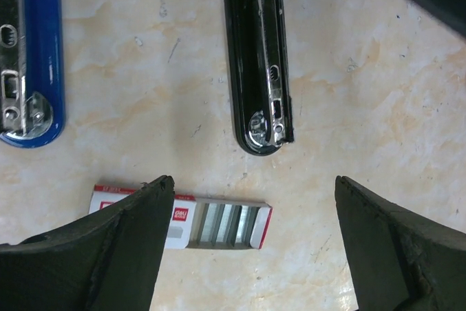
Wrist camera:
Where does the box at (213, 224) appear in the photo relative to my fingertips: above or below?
The box at (213, 224) appears below the fingertips in the photo.
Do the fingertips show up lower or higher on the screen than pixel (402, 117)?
The fingertips are lower in the frame.
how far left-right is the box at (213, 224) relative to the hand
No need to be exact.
About 3 cm to the left, I think.
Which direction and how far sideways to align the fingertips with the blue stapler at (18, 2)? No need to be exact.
About 11 cm to the left.
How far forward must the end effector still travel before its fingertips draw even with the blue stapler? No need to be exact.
Roughly 6 cm.
